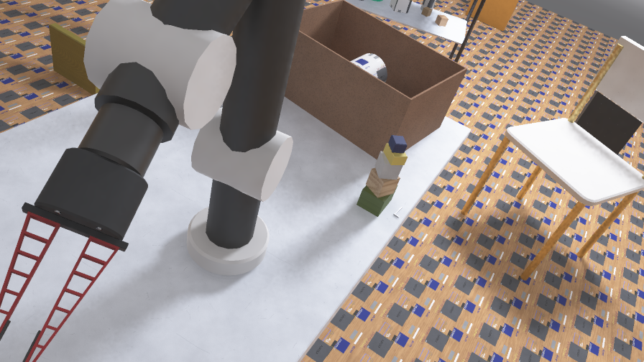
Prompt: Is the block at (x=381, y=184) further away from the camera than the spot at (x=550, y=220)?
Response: no

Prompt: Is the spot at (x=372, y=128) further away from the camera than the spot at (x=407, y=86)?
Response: no

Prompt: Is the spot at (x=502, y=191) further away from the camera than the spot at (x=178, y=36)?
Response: yes

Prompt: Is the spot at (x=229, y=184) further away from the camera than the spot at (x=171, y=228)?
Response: no

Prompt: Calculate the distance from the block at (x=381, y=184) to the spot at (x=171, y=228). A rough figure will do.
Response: approximately 15 inches

